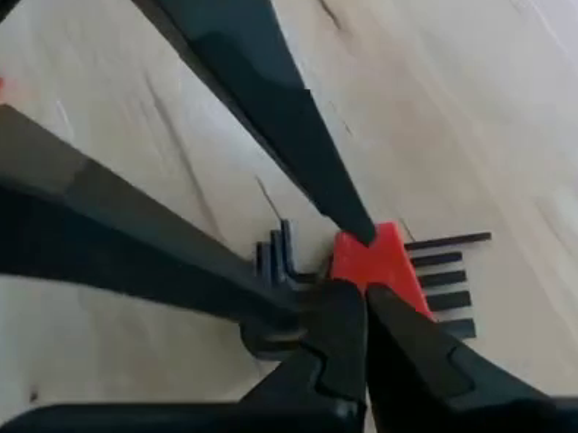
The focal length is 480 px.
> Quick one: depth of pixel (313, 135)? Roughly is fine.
10 cm.
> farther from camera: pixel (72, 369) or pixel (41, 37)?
Pixel (41, 37).
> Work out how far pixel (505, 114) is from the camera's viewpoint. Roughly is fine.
14 cm.
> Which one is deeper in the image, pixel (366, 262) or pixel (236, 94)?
Pixel (366, 262).
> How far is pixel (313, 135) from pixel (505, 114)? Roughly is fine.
8 cm.
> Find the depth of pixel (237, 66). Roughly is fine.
8 cm.
